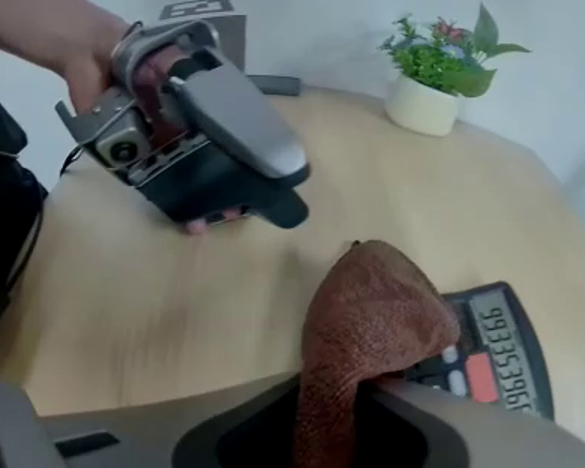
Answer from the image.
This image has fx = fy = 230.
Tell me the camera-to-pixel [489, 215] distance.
about 223 mm
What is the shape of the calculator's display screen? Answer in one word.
Rectangular
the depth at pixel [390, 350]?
about 80 mm
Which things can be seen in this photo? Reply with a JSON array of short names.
["table", "cloth", "calculator", "potted plant", "hand-held gripper", "hand"]
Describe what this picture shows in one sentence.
A gripper holds a reddish-brown cloth over a calculator on a light wooden table, while a hand holds another gripper device nearby and a potted plant stands at the back.
